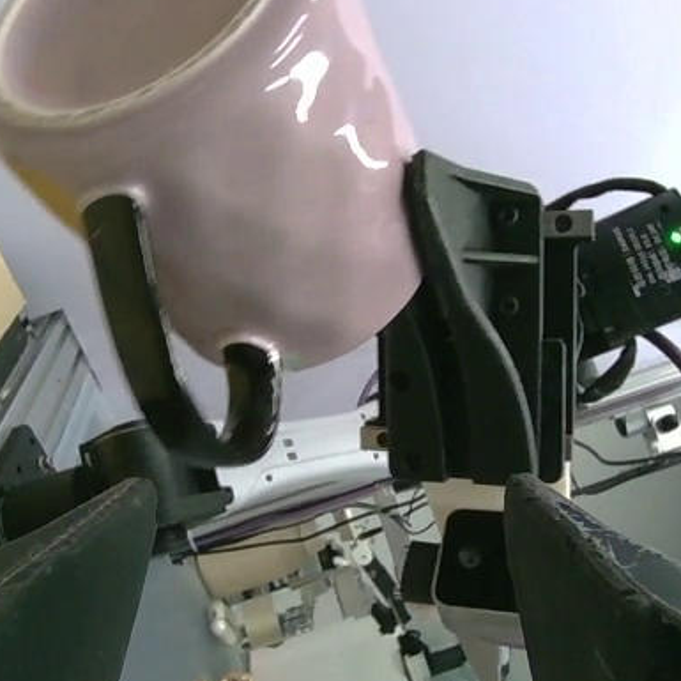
> Sideways adjustment for the black handle?
1. 3.7cm left 2. 3.7cm right
1
> How should I move, left or right, to get my gripper in line with the lilac mug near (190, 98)?
1. right 2. left
2
> How far ahead of your fingertips is the lilac mug, counting only the way the gripper faces?
1. 1.7cm 2. 3.4cm
2
> distance camera the black handle
1. 50.8cm 2. 12.5cm 3. 102.5cm 4. 25.2cm
2
